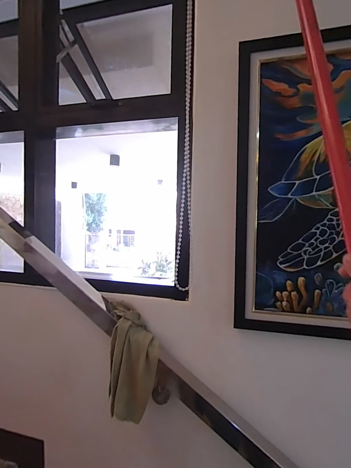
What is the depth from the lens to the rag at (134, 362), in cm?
70.1
